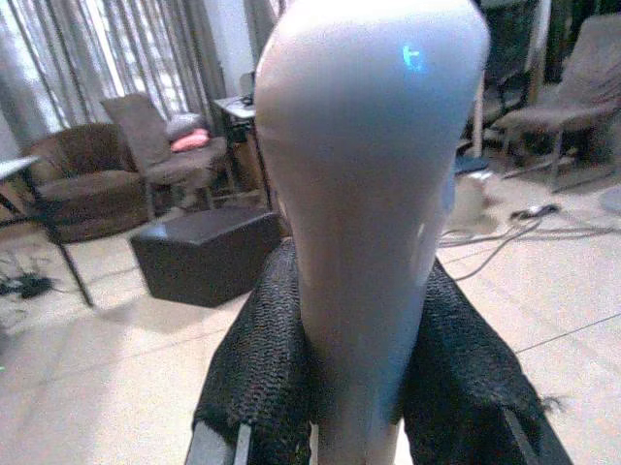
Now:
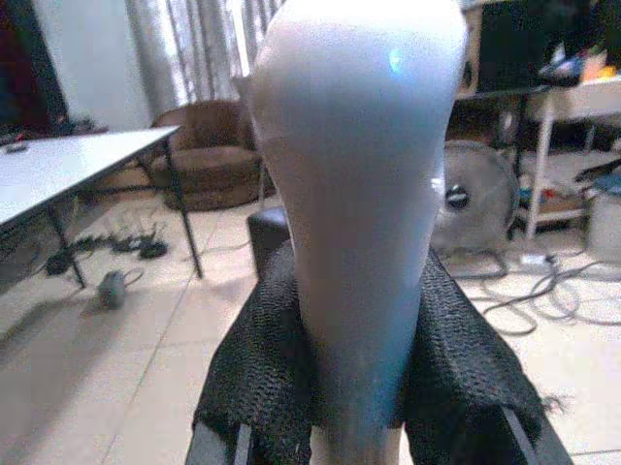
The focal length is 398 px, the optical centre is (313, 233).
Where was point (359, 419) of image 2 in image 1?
on the gripper
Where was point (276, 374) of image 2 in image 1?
on the gripper
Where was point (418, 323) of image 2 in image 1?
on the gripper
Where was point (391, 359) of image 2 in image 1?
on the gripper
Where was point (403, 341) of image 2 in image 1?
on the gripper
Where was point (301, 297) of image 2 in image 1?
on the gripper
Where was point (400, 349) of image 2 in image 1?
on the gripper
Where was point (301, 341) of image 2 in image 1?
on the gripper
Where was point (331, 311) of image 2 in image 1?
on the gripper
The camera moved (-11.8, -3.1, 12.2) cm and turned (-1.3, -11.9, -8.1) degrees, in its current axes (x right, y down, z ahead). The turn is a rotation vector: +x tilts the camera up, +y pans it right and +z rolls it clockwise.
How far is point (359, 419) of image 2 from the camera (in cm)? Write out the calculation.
In image 1: it moves with the camera, so can't triangulate
Estimated depth ≈ 6.7 cm
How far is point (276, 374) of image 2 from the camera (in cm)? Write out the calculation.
In image 1: it moves with the camera, so can't triangulate
Estimated depth ≈ 5.8 cm
